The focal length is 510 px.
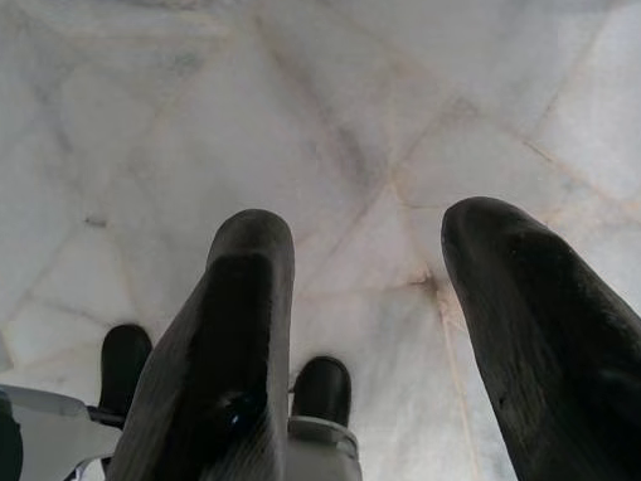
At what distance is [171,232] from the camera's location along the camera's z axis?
0.686 meters

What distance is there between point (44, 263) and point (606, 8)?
2.737 ft

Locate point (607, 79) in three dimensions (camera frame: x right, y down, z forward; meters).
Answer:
(0.372, -0.208, 0.648)

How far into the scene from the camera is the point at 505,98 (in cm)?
65.7

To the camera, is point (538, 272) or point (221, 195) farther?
point (221, 195)

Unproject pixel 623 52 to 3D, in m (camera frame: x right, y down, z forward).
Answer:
(0.394, -0.245, 0.648)

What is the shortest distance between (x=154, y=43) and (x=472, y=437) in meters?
0.679

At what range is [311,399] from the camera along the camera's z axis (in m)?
0.619

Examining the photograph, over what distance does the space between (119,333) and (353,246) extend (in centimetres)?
33.0

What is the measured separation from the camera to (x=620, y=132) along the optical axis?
0.644m

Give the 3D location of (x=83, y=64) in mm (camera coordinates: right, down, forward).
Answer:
(-345, -255, 718)

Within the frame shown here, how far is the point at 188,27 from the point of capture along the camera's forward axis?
0.704m

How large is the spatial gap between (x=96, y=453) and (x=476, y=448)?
0.437 meters

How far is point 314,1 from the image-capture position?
688 millimetres

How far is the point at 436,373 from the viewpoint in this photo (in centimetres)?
64.6

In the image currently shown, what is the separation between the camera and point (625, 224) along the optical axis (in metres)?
0.638

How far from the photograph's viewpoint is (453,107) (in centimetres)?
66.2

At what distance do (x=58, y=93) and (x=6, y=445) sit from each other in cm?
53.6

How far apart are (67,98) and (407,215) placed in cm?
51.2

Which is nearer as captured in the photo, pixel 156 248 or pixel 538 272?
pixel 538 272

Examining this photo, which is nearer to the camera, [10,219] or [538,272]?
[538,272]
